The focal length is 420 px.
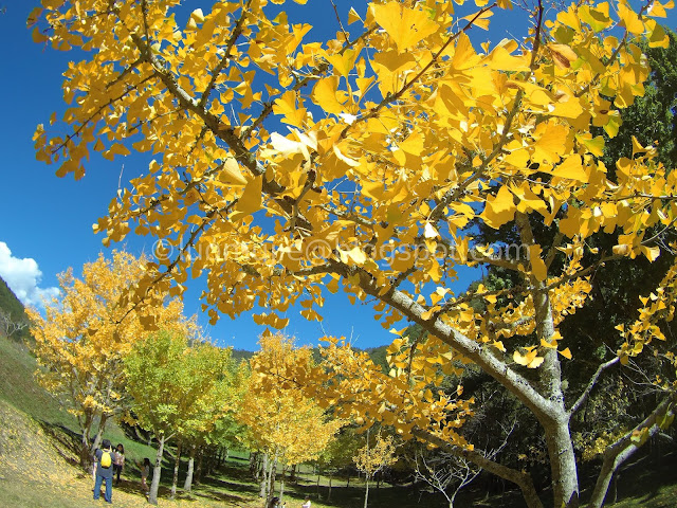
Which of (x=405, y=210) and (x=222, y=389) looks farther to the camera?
(x=222, y=389)

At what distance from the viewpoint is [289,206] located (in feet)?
3.64

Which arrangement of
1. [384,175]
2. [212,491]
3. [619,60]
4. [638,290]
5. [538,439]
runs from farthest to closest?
[212,491]
[538,439]
[638,290]
[384,175]
[619,60]

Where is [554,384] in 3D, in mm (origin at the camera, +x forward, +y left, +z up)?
(2145, -1111, -671)

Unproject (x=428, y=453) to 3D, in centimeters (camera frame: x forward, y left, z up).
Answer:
(2280, -494, -1089)

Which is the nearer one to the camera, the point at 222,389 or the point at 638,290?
the point at 638,290

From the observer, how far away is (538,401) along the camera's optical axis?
186 centimetres

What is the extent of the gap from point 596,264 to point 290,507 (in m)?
23.5

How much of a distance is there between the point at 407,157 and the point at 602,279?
1428cm

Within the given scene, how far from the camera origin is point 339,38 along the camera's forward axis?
129 cm

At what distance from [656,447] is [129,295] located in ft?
70.5

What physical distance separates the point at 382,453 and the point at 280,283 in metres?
22.5

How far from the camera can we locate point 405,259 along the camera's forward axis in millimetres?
917

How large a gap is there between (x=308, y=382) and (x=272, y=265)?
809mm

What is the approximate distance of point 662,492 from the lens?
12609 millimetres

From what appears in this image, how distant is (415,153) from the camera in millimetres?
598

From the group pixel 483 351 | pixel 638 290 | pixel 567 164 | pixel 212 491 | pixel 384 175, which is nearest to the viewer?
pixel 567 164

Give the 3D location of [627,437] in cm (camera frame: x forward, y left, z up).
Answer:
(174, -121, -77)

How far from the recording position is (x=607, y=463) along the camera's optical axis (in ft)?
6.24

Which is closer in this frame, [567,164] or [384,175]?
[567,164]

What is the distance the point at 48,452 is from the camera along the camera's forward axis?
13945 millimetres

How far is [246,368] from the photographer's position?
25.5 m

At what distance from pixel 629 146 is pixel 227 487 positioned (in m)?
27.1
